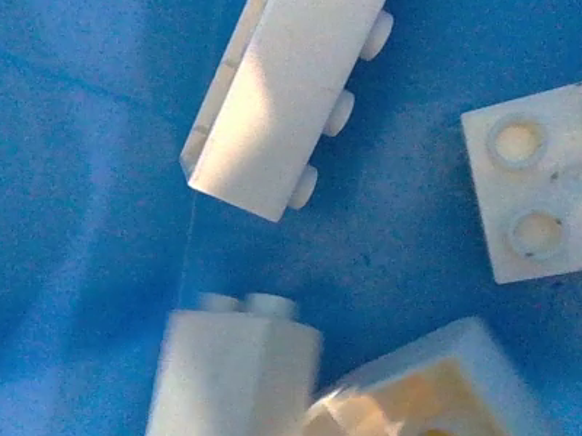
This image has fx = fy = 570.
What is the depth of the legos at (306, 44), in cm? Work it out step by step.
True span ≈ 2.2 cm
Edges: (242, 14), (353, 66)
Span in the image = √((353 - 242)² + (66 - 14)²) = 123 px
Depth = focal length × true span / span in the image = 570 × 2.2 / 123 = 10.2 cm
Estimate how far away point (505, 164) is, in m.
0.098
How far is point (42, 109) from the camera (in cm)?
10.1
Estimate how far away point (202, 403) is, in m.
0.109
